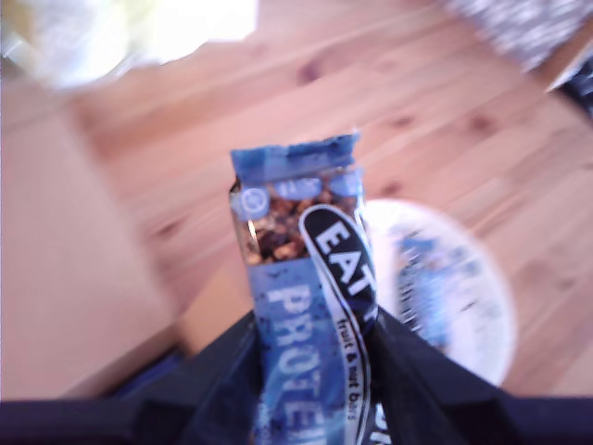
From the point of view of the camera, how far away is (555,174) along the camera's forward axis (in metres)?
0.52

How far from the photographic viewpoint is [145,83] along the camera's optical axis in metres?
0.49

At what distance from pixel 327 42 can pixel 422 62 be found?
139mm

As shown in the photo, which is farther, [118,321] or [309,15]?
[309,15]

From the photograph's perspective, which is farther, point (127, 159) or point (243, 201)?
point (127, 159)

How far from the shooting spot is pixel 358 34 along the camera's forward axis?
0.61 m

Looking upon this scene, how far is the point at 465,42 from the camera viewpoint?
0.65 m

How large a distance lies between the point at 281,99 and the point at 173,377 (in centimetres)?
46.2

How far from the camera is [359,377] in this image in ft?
0.37

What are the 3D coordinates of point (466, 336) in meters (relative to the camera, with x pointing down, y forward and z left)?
(0.097, 0.374, -0.145)

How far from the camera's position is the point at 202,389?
0.08m

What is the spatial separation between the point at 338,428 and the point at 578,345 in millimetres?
387

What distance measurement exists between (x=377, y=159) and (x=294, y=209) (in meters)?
0.39

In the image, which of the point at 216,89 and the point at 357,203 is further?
the point at 216,89

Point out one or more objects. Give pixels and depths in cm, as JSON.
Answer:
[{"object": "snackbar", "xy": [300, 314], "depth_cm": 11.2}]

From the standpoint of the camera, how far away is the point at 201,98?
491 mm

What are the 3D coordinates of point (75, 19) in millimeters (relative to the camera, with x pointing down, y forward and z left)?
(-195, 392, 212)

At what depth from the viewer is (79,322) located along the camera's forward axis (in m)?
0.23
